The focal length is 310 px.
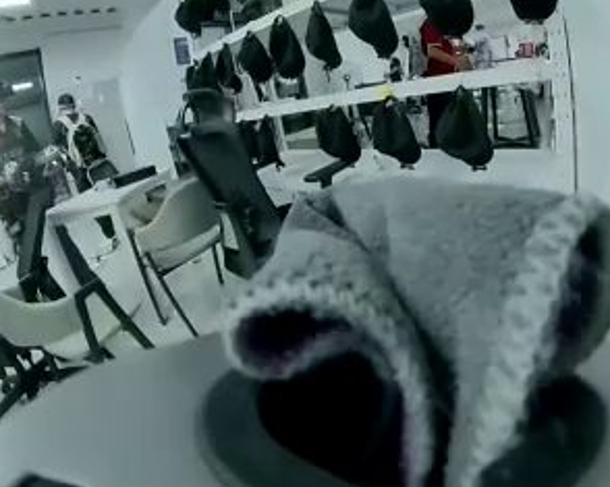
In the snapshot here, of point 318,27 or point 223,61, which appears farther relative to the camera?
point 223,61

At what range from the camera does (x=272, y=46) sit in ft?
3.800

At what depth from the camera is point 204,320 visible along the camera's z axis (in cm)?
190.8

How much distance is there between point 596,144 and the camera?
0.868m

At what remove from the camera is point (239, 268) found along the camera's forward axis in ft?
4.742

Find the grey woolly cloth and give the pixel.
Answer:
[442, 284]

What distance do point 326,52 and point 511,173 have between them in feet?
2.864

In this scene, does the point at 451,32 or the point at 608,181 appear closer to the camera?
the point at 451,32

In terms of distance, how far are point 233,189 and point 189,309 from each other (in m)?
1.035

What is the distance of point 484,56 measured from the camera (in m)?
1.026

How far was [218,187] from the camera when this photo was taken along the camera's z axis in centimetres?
143.0

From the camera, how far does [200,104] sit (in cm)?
114.0

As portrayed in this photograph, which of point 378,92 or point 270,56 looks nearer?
point 378,92

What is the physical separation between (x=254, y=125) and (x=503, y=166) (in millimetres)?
1237

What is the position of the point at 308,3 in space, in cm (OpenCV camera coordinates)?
(-3.6, -92.6, 100.2)

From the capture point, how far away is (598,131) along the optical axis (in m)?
0.839

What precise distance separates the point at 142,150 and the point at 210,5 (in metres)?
3.475

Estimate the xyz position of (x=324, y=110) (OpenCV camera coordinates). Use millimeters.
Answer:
(61, -506, 1137)
